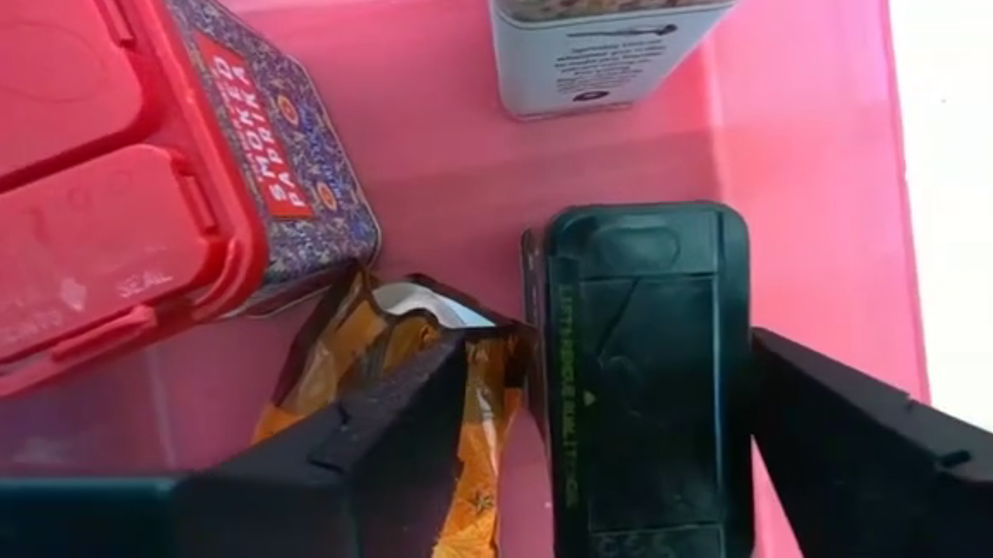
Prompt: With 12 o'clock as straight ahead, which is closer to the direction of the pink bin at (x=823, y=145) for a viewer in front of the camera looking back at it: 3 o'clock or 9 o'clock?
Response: 9 o'clock

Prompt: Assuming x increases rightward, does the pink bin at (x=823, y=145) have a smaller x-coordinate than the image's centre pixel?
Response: no

